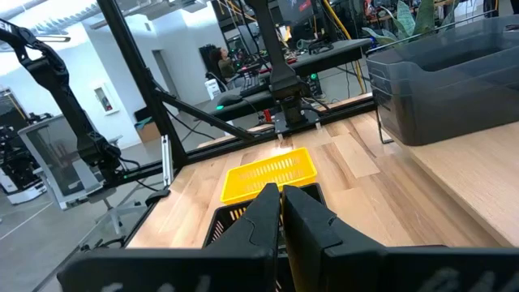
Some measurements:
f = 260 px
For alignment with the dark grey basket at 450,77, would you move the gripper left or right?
right
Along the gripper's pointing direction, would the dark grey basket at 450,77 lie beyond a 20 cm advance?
yes
